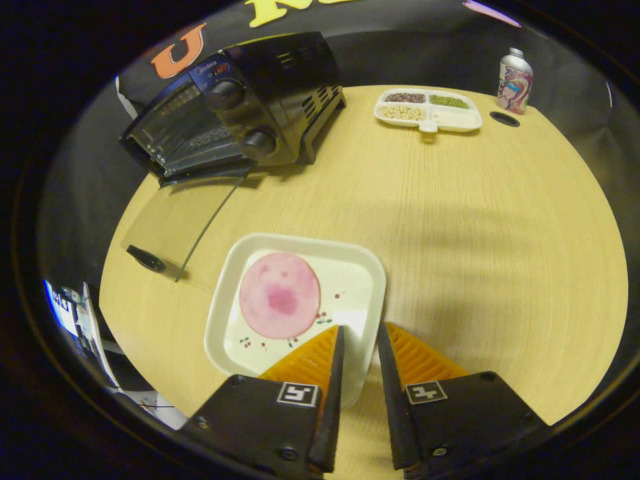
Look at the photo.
From the camera, how far is pixel column 261, row 261? around 196 mm
I need to know which of pixel column 237, row 273 and pixel column 483, row 374 is farther from the camera. pixel column 237, row 273
What's the range from the camera to pixel column 511, row 333? around 93 mm
I'd like the distance from the camera to pixel column 367, row 403. around 108 mm
How far into the scene is pixel column 457, row 101, counting from the camera? around 222 mm
how far away is pixel column 237, row 273 from pixel column 261, row 261 around 30 mm
Tell me the distance from the viewpoint to pixel column 473, row 183. around 162 mm
